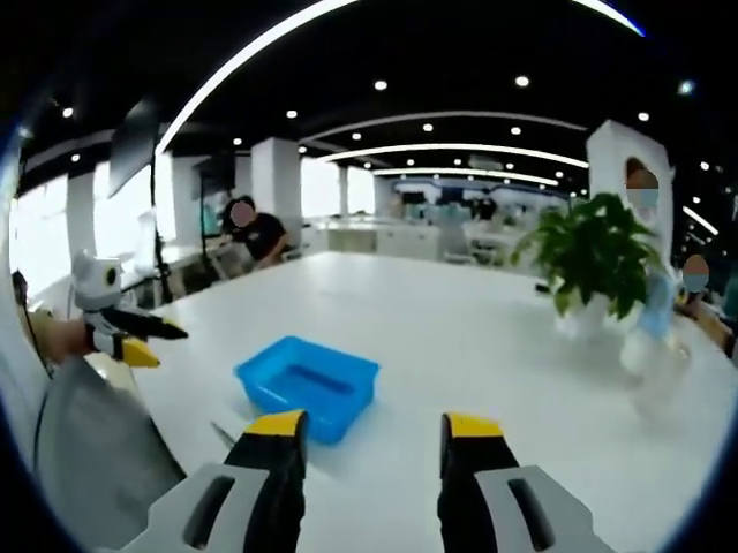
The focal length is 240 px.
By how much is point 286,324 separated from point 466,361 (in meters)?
0.392

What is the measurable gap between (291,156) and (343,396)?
435.7 centimetres

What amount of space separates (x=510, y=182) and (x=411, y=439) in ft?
18.240

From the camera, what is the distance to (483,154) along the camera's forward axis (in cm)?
425.0

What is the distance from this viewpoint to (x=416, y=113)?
2.928 m

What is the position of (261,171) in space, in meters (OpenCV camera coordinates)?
(-1.911, -2.135, 3.507)

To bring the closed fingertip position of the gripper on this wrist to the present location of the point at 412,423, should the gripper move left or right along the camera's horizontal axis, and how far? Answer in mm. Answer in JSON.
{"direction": "right", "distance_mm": 47}

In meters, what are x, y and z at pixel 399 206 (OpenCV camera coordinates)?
(0.611, -1.953, 5.149)

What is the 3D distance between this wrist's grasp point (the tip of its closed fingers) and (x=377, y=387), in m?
0.232

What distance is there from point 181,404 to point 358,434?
276mm

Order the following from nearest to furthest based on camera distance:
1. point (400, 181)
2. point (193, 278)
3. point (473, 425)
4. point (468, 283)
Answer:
1. point (473, 425)
2. point (468, 283)
3. point (193, 278)
4. point (400, 181)

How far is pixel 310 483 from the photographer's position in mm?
190

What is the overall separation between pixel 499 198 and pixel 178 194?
6.185 metres

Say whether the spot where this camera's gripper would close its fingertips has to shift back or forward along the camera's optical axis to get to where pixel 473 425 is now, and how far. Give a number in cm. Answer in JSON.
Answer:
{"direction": "back", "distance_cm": 4.3}

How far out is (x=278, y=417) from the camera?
0.089 meters

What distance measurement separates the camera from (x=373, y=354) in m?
0.430

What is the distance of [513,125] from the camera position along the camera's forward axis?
8.844ft

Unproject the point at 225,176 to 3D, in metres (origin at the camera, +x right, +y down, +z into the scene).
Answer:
(-1.189, -0.958, 1.551)

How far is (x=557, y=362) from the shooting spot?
35.9cm

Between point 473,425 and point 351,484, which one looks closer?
point 473,425

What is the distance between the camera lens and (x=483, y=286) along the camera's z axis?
79.7cm

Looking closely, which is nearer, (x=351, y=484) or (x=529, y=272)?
(x=351, y=484)

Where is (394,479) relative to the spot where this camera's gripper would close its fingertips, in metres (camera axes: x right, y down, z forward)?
(0.020, 0.130, 0.073)

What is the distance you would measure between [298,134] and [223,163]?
269.3 centimetres

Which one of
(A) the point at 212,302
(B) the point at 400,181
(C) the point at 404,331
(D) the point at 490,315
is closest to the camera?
(C) the point at 404,331

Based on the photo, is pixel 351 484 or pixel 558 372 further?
pixel 558 372

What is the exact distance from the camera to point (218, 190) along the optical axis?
5.159ft
